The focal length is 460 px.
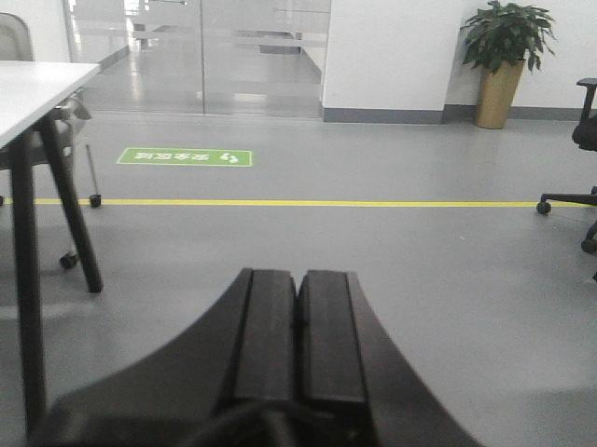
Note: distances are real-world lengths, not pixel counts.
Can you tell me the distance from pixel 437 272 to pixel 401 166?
1168mm

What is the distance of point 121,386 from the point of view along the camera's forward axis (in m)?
0.073

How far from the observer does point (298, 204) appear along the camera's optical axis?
2.259m

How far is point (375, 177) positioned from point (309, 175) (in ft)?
1.245

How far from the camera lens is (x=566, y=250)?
77.59 inches

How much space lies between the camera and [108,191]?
2.307 meters

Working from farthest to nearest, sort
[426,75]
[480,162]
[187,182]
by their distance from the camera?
[426,75], [480,162], [187,182]

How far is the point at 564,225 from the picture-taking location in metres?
2.187

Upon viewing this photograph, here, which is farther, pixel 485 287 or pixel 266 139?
pixel 266 139

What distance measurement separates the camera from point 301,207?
7.344ft

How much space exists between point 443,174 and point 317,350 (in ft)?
9.132

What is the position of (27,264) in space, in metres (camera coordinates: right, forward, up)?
(-0.553, 0.979, -0.132)

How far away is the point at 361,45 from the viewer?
3429mm

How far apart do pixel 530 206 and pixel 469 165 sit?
597 millimetres

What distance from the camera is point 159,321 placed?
4.718 ft

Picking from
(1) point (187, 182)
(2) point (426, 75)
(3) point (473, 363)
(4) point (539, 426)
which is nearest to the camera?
(4) point (539, 426)

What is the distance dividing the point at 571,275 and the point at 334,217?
0.969 m

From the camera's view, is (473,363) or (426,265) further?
(426,265)

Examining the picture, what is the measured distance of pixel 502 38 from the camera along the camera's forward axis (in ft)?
10.999

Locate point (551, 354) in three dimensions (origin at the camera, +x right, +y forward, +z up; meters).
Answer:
(0.786, 1.396, -0.459)

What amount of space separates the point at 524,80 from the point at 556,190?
5.300 feet

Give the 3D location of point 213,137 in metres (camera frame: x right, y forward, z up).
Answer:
(-0.527, 3.182, 0.446)

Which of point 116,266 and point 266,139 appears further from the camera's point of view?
point 266,139
